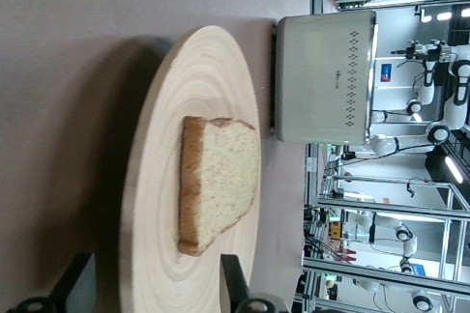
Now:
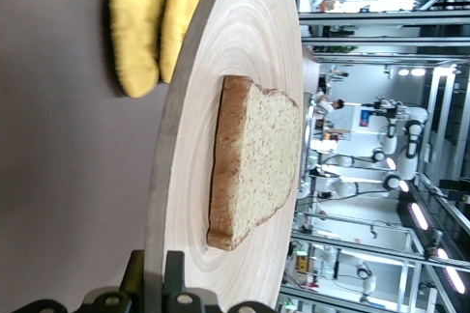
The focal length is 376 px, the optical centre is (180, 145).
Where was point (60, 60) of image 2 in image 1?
out of view
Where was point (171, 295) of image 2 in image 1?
on the gripper
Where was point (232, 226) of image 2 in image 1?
moved
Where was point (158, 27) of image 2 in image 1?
out of view
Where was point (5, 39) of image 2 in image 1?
out of view
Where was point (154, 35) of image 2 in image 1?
out of view
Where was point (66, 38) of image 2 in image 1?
out of view
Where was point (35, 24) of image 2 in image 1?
out of view
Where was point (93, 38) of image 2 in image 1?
out of view
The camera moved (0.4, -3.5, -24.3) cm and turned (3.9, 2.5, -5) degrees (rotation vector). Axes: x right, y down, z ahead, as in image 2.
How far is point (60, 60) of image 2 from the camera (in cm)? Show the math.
Match in image 1: out of view, so can't triangulate
Depth by eye ≈ 33.5 cm
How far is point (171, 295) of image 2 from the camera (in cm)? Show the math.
Match in image 1: it moves with the camera, so can't triangulate
Depth by eye ≈ 12.4 cm
